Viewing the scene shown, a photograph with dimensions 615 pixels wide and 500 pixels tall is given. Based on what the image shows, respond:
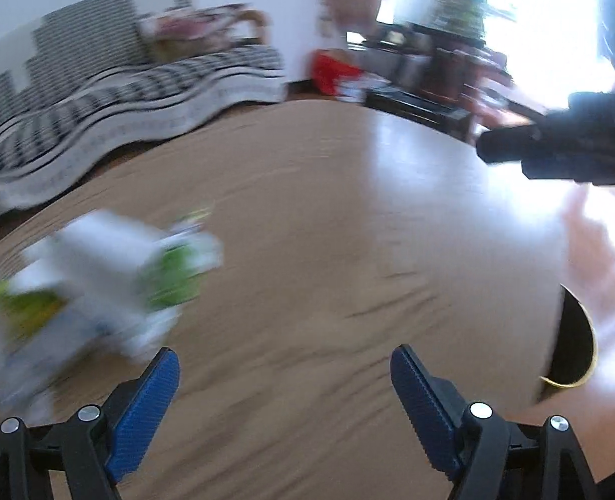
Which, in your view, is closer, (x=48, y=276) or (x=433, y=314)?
(x=48, y=276)

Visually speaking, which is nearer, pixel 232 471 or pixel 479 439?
pixel 479 439

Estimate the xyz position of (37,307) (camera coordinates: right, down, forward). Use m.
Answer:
(-0.191, 0.038, 0.152)

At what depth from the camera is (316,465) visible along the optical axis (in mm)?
134

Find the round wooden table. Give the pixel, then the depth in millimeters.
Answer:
[331,244], 257 millimeters

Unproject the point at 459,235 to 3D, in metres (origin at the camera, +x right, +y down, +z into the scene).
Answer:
(0.145, -0.015, 0.268)

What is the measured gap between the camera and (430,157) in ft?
1.261

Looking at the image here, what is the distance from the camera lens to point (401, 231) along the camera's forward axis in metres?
0.270

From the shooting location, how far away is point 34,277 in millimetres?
141

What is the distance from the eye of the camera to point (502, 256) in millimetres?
249

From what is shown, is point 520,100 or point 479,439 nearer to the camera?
point 479,439

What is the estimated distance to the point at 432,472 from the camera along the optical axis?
127 millimetres

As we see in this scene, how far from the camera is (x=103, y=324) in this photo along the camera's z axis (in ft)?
0.516

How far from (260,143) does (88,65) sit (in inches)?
44.79

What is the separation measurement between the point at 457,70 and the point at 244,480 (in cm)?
158.8

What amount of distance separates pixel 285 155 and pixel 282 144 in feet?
0.115

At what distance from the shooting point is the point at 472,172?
364 mm

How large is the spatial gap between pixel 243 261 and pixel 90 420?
0.620ft
